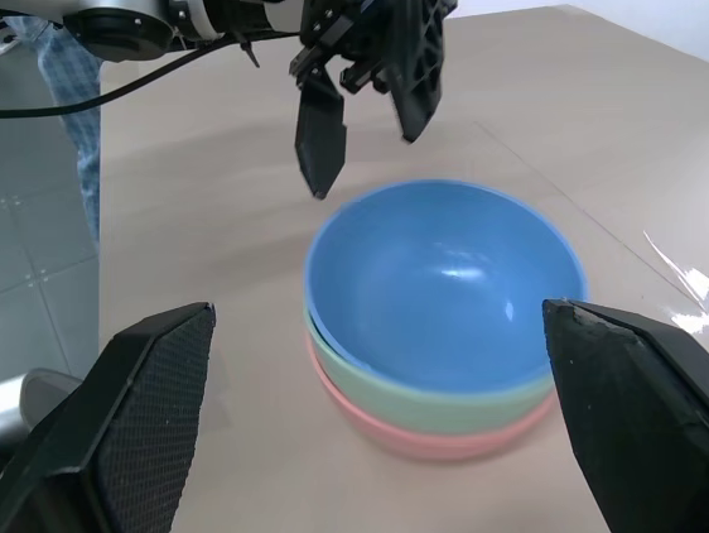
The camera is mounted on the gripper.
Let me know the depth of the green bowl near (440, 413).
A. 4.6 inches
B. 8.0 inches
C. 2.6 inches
B. 8.0 inches
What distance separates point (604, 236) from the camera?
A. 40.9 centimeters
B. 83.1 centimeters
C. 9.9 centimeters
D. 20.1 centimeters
A. 40.9 centimeters
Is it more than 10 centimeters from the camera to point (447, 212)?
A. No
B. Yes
B. Yes
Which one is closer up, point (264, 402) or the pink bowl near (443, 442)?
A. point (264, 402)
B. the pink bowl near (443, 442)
B. the pink bowl near (443, 442)
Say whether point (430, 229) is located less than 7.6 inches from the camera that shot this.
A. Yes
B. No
B. No
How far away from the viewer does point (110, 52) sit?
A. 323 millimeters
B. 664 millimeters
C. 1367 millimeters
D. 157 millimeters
A. 323 millimeters
